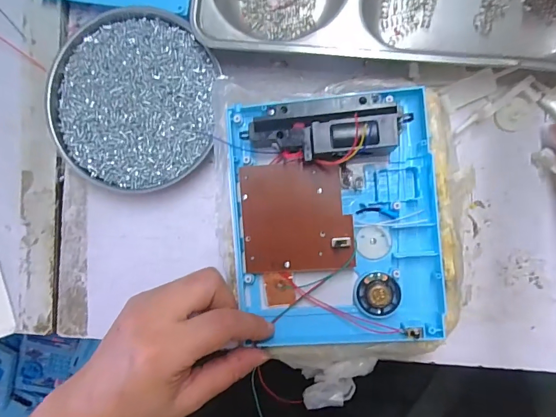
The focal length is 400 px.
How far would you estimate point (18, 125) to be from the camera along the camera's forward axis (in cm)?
32.6

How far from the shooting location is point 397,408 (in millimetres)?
333

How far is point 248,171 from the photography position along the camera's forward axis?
0.893 ft

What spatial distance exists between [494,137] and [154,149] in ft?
0.84

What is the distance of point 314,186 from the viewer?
266 millimetres

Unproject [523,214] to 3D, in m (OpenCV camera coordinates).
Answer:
(0.178, 0.005, 0.288)

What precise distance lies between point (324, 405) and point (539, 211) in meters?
0.20

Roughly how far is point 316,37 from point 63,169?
0.23 m

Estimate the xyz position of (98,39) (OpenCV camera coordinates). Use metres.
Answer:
(-0.137, -0.129, 0.304)

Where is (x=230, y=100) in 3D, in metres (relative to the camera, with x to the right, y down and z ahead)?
(-0.033, -0.076, 0.279)

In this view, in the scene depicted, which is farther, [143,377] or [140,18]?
[140,18]

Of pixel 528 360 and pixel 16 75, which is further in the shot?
pixel 16 75

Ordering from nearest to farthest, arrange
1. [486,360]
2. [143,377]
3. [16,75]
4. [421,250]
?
1. [143,377]
2. [421,250]
3. [486,360]
4. [16,75]

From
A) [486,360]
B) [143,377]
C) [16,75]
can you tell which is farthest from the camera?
[16,75]

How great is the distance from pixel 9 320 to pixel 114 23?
25.3 centimetres

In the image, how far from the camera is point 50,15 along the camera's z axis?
0.32 metres

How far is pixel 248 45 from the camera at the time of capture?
271 millimetres

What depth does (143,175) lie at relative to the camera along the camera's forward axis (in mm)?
309

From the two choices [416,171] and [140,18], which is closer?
[416,171]

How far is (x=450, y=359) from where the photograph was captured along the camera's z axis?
293mm

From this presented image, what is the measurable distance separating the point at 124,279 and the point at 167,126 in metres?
0.13

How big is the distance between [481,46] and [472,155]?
0.08 m

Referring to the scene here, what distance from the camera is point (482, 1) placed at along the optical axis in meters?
0.29
